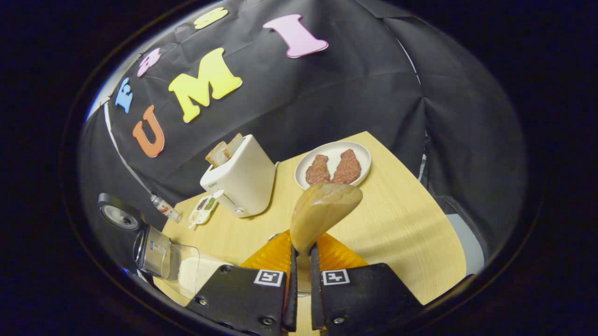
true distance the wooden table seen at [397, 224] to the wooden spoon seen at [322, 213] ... 0.220 m
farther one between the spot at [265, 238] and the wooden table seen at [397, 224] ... the spot at [265, 238]
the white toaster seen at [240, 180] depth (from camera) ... 0.336 m
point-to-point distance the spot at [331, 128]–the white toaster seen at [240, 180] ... 0.466 m
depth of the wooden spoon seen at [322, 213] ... 0.077 m
